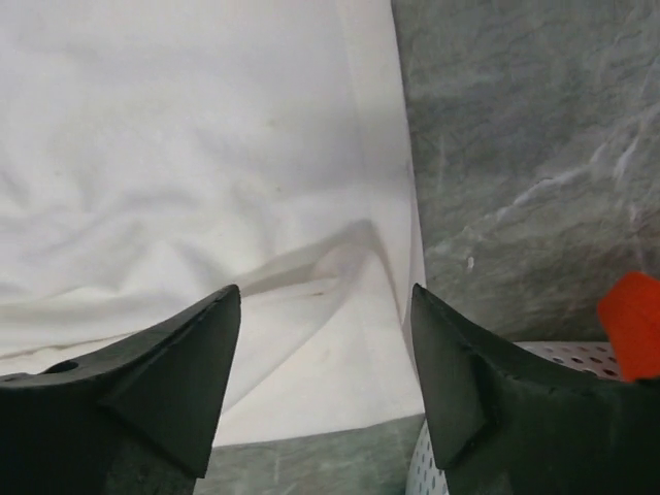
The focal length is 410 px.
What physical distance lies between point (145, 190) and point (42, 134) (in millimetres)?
48

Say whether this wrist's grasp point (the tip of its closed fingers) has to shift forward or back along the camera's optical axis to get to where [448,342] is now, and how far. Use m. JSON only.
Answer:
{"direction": "back", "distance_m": 0.050}

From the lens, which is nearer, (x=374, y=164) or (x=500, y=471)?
(x=500, y=471)

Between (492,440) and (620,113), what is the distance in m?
0.191

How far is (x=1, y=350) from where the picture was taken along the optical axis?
0.734 feet

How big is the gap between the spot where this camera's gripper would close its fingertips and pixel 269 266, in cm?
7.4

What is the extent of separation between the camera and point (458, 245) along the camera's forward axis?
21.9 centimetres

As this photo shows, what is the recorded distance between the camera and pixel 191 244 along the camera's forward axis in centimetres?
20.6

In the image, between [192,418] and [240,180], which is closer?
[192,418]

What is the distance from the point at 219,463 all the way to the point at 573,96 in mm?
311

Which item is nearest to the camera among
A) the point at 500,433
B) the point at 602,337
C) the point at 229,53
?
the point at 500,433

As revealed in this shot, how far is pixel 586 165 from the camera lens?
0.668 feet

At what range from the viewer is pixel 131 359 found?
81 mm

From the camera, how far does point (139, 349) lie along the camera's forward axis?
8.7cm

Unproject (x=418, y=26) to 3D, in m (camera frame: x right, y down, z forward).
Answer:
(0.034, -0.093, 0.171)

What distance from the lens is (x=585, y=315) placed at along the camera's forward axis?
0.246 meters

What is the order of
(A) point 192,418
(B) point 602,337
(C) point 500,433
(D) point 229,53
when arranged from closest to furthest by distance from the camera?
(C) point 500,433 < (A) point 192,418 < (D) point 229,53 < (B) point 602,337

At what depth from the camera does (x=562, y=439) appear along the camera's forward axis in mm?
54

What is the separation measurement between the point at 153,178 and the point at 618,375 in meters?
0.254

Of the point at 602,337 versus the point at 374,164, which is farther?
the point at 602,337

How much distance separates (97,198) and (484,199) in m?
0.191

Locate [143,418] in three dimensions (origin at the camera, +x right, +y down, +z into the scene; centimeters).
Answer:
(-3.8, 3.4, 7.8)

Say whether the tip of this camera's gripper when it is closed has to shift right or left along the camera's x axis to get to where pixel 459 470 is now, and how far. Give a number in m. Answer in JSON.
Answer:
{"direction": "right", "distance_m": 0.033}

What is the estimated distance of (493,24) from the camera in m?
0.172

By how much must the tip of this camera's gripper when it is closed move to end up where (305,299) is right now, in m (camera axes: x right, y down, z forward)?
(-0.013, 0.012, 0.077)

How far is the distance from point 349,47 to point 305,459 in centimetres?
26.4

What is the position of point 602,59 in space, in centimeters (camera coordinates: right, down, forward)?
(12.0, -8.4, 18.2)
